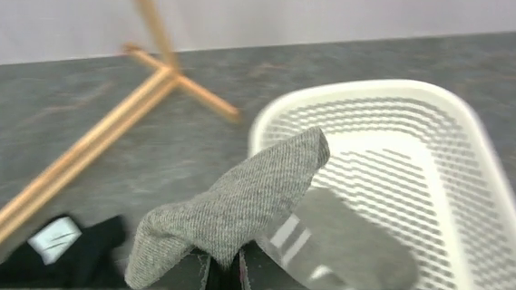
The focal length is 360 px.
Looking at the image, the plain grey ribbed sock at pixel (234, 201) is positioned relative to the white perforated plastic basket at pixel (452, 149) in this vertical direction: down.
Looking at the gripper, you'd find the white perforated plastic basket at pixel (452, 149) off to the right in this shot.
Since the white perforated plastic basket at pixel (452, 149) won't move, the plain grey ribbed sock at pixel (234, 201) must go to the right in the image to meet it.
